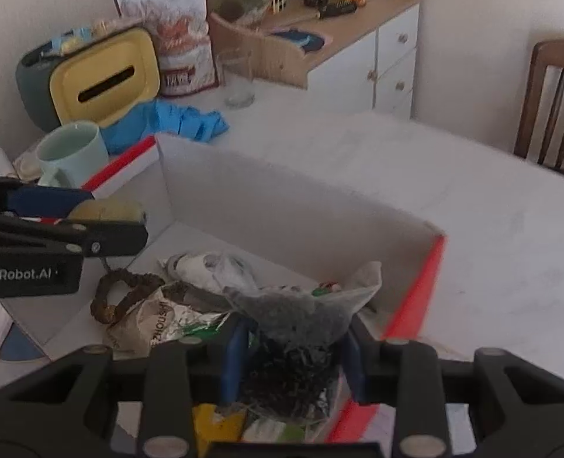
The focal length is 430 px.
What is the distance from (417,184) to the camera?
49.1 cm

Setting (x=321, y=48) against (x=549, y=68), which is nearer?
(x=321, y=48)

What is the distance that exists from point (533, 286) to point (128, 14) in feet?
2.22

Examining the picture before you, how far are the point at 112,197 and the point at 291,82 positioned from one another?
426 millimetres

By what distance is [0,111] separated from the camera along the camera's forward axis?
61.2 cm

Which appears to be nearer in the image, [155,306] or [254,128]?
[155,306]

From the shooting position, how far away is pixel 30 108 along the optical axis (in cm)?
57.8

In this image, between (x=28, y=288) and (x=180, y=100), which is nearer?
(x=28, y=288)

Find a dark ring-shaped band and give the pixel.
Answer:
[118, 296]

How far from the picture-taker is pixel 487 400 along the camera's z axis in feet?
0.24

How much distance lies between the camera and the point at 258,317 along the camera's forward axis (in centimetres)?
13.1

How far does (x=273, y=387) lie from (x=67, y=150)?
0.48 meters

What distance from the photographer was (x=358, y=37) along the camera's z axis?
2.634 feet

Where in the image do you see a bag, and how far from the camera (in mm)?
(305, 307), 126 mm

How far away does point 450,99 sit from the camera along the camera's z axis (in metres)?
1.18

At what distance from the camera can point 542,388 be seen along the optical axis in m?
0.07

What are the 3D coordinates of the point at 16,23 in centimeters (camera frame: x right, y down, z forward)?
(-44.7, -33.9, 56.8)

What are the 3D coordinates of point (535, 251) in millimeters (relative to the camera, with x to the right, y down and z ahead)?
(264, 25, 400)

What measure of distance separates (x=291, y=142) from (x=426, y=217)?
0.21 meters
